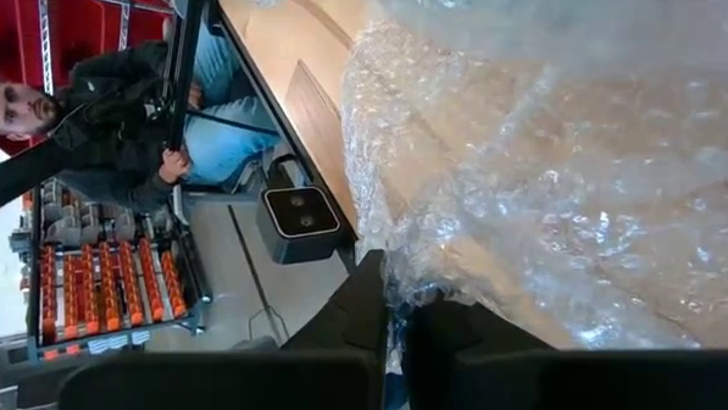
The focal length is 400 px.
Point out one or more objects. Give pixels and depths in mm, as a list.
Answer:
- bubble wrap (395,280): 85 mm
- sheet (551,164): 151 mm
- seated person (112,104): 607 mm

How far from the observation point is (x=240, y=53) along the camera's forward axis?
1.411 feet

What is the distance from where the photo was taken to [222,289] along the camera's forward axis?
2760 mm

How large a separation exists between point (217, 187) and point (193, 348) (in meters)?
2.278

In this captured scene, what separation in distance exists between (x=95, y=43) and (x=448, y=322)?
260.5 cm

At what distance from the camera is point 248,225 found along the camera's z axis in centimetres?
235.2

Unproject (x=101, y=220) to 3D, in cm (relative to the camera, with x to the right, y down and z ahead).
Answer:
(-222.5, 12.9, 328.0)

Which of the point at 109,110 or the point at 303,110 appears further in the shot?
the point at 109,110

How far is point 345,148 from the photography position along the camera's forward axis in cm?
26.8

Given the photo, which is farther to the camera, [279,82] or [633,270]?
[279,82]

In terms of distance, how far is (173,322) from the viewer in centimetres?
285.5

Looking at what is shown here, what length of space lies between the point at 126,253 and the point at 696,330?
12.019ft

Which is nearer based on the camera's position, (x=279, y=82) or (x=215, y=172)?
(x=279, y=82)

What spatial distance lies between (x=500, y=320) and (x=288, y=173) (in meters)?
0.260

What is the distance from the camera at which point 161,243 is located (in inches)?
130.49

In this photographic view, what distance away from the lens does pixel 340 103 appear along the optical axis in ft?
0.903

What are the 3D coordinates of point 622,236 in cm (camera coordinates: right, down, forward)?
(8.7, 1.0, 13.5)

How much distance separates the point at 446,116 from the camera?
197mm
